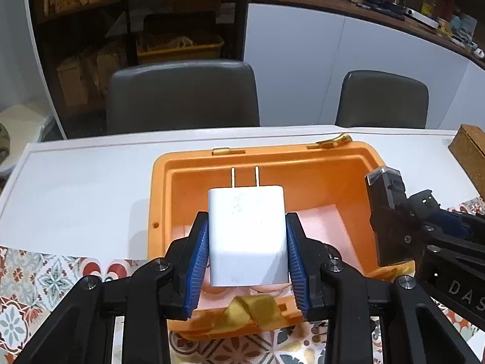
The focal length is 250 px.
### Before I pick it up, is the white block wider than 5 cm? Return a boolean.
false

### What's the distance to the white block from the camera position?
10.2 cm

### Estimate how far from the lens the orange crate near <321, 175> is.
33.4 cm

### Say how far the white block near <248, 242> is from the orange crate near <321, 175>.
25.5 cm

